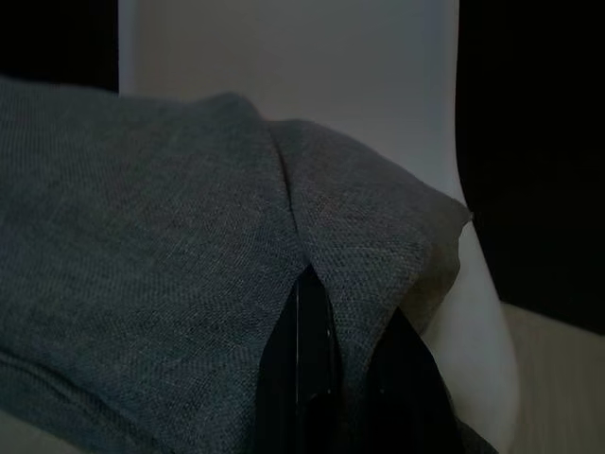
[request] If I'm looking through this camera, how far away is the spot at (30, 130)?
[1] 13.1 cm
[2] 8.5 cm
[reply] [1]
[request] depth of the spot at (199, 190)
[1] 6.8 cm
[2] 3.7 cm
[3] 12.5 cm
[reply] [3]
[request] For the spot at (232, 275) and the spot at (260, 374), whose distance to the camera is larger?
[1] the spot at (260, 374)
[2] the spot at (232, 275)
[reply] [2]
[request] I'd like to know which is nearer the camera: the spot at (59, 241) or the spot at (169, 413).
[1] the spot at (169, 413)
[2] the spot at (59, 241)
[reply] [1]
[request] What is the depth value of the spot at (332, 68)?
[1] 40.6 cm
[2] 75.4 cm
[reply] [1]
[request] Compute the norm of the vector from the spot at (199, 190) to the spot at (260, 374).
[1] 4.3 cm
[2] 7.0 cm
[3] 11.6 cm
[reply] [2]
